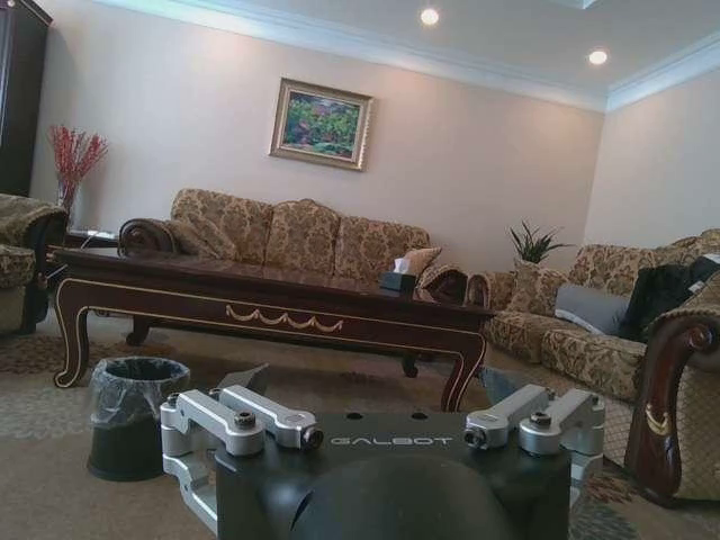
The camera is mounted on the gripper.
### What depth does the camera see the spot at pixel (176, 57) at? (in feet)
around 12 feet

### What is the Euclidean distance between the spot at pixel (117, 512) and the spot at pixel (106, 104)? (in feet)
around 11 feet

### closer to camera: the spot at pixel (295, 75) or the spot at pixel (117, 512)?
the spot at pixel (117, 512)

